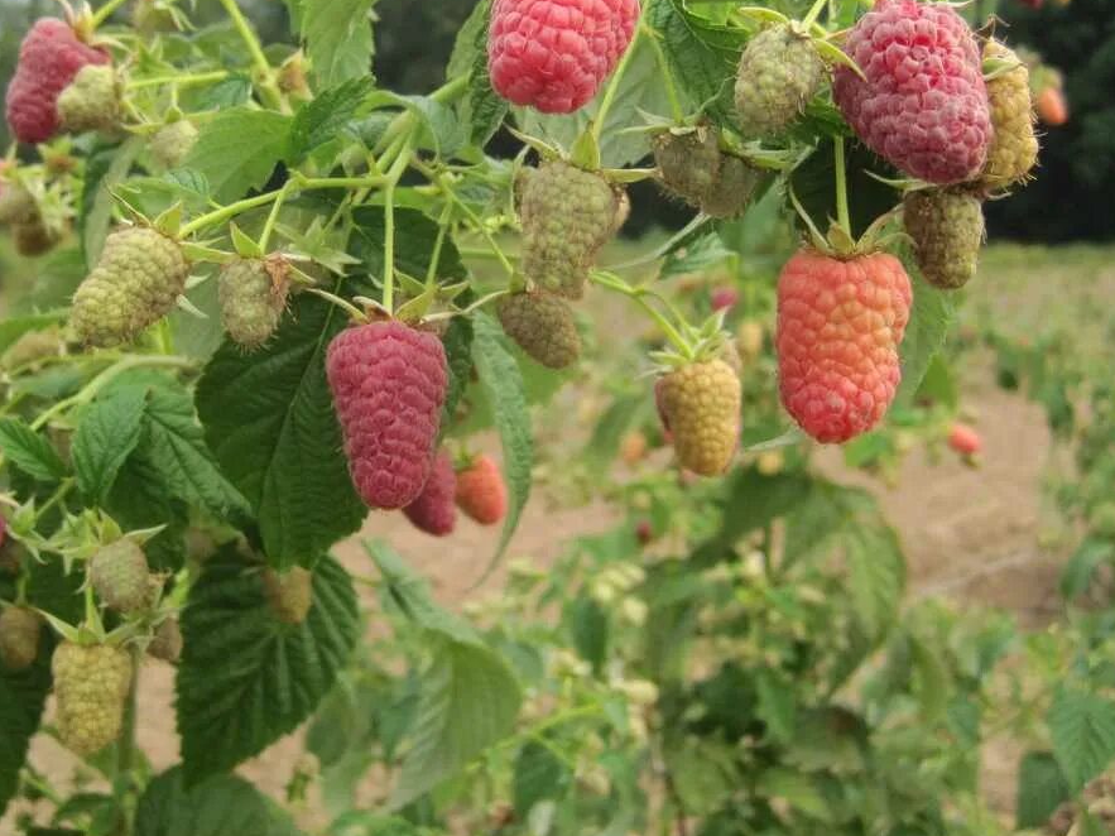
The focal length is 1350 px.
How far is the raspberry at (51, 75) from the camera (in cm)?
32.5
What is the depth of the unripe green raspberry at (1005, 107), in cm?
20.2
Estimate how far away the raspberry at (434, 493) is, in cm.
31.4
